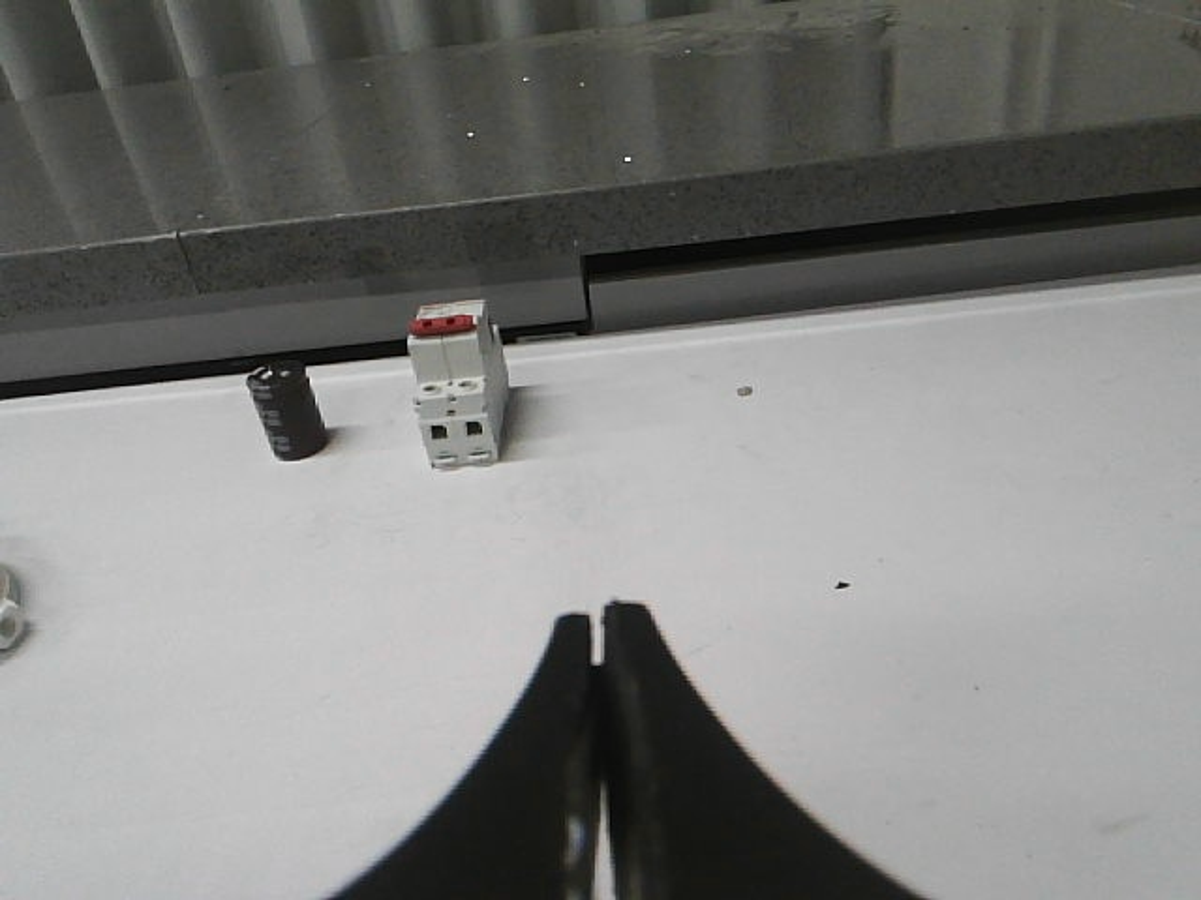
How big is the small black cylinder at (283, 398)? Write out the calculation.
Actual size ≈ 5.2 cm
Edges: (271, 362), (304, 455)
Size in the image = √((304 - 271)² + (455 - 362)²) = 99 px
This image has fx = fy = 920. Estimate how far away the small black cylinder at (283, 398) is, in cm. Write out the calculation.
Distance from the camera = focal length × actual size / size in the image = 920 × 5.2 / 99 = 48.3 cm
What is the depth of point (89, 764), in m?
0.334
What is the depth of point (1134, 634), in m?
0.324
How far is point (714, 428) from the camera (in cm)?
47.4
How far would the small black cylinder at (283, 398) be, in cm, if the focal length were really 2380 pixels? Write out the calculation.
Distance from the camera = focal length × actual size / size in the image = 2380 × 5.2 / 99 = 125.0 cm
